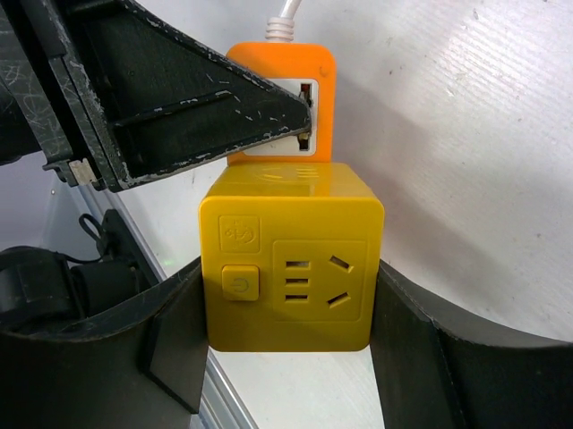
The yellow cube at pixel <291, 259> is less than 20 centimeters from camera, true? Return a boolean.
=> True
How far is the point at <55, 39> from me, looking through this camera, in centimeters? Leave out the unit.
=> 11.3
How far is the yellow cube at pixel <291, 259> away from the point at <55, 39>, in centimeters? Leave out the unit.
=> 10.5
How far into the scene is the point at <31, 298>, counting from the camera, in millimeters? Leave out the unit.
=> 297
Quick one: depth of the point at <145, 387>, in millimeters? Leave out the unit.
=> 75
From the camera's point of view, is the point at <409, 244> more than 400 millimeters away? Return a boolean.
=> False
